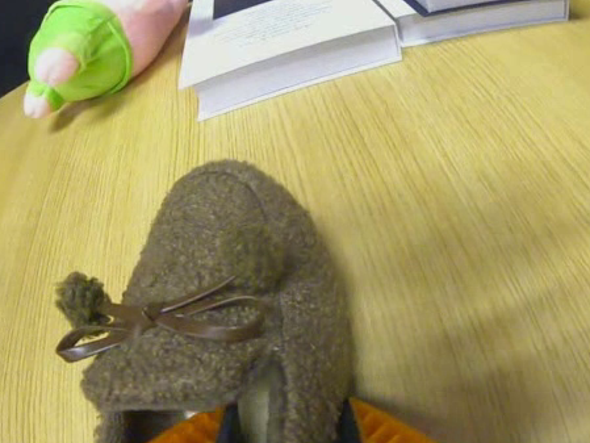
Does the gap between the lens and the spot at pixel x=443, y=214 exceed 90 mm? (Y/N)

Y

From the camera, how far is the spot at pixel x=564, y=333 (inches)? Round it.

Approximately 6 in

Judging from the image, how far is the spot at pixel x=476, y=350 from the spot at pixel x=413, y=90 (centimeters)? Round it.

Approximately 20 cm

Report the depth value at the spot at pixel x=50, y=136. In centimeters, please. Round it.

Approximately 40 cm

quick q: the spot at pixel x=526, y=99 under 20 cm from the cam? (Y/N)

N

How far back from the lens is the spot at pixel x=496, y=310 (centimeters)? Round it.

Approximately 17 cm

